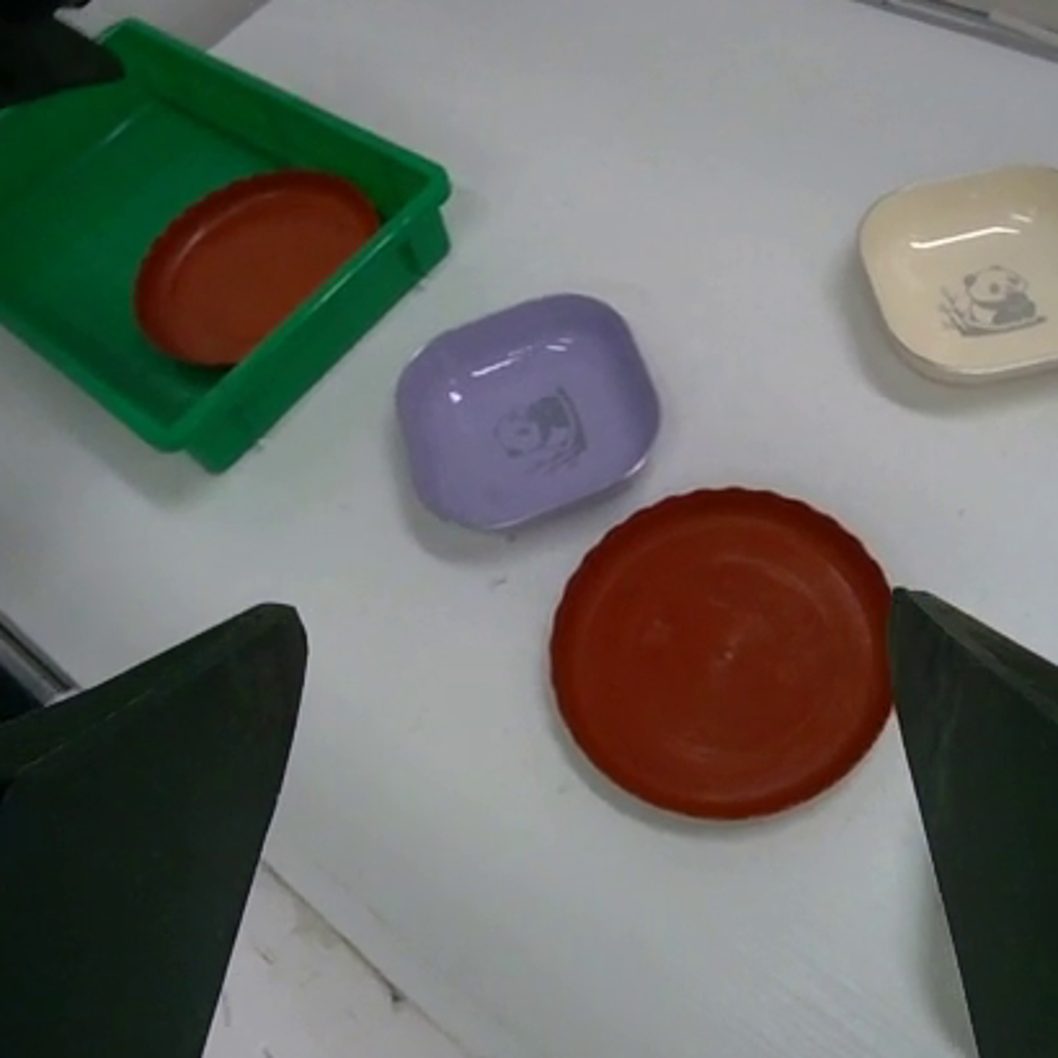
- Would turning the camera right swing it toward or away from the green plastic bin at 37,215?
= away from
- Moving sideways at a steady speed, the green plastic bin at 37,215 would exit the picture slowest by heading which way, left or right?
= right
